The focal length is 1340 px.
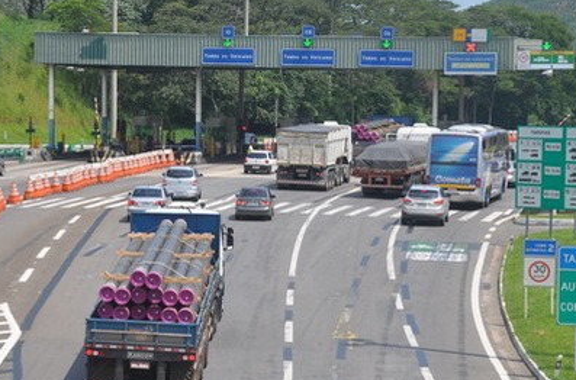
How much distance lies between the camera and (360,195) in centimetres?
6900

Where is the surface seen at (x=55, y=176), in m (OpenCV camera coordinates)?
(-11.90, -0.71, 68.20)

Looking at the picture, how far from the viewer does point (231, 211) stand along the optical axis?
198 ft

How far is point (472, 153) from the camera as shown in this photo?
208 ft

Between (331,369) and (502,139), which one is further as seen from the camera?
(502,139)

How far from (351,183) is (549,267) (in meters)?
42.3

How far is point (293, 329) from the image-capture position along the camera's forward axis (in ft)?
119

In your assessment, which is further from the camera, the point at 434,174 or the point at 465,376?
the point at 434,174

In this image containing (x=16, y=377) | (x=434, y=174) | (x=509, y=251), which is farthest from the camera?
(x=434, y=174)

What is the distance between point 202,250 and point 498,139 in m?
39.7

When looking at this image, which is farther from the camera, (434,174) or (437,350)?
(434,174)

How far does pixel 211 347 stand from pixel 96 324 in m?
6.63

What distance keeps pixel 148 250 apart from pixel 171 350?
13.0 ft

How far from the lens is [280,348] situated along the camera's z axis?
33744 millimetres

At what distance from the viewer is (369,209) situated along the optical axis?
62.2 m

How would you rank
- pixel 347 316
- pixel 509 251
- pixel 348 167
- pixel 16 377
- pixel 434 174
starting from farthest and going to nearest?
1. pixel 348 167
2. pixel 434 174
3. pixel 509 251
4. pixel 347 316
5. pixel 16 377

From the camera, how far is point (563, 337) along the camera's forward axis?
35144 millimetres

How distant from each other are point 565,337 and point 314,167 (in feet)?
118

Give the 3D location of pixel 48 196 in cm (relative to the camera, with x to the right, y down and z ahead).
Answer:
(-1186, 32, 6586)

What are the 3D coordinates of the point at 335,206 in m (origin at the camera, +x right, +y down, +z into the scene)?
(2.25, 0.79, 63.01)

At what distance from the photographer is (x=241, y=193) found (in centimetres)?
5723

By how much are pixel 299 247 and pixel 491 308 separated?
11169 mm

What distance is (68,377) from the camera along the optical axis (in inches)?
1170
